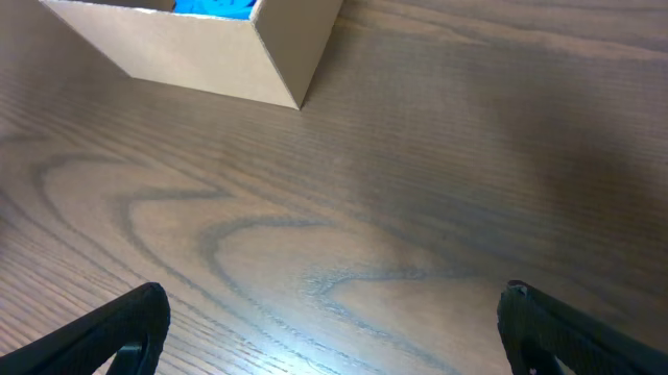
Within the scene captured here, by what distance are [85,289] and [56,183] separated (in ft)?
0.367

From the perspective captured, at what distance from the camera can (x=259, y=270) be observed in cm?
25.2

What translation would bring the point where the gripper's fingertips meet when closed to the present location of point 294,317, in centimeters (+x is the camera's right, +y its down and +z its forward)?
(-2.5, 5.7, 14.1)

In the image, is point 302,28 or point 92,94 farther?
point 92,94

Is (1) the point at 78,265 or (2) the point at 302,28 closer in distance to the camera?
(2) the point at 302,28

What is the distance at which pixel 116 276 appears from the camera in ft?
0.898

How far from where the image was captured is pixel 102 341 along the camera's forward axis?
0.070 metres

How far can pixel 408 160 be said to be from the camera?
10.06 inches

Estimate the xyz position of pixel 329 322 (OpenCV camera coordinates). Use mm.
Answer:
(-1, 93, 230)

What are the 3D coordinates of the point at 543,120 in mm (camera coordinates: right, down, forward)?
(155, -48, 245)

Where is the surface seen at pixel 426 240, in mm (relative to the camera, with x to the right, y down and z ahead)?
(66, 38, 235)

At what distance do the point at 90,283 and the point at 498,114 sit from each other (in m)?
0.352

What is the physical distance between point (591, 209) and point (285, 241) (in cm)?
20.9

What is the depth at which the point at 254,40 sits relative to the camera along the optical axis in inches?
8.34

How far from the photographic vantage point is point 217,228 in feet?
0.883

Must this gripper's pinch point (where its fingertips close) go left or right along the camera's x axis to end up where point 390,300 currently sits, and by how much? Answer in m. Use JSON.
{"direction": "right", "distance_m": 0.040}

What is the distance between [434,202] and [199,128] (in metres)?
0.212

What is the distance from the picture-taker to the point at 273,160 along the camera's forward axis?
0.914 feet

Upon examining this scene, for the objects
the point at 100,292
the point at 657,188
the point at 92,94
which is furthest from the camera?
the point at 92,94

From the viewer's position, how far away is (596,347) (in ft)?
0.202

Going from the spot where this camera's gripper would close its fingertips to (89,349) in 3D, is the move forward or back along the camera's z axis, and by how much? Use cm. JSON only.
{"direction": "back", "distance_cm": 2.9}

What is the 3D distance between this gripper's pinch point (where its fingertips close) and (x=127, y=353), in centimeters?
5.2

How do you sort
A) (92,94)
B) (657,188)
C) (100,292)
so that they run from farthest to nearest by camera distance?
(92,94), (100,292), (657,188)

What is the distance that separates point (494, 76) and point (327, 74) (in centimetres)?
13.6

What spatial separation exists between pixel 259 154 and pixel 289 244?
0.081 meters

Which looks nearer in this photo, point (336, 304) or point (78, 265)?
point (336, 304)

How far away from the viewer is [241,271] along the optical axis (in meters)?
0.254
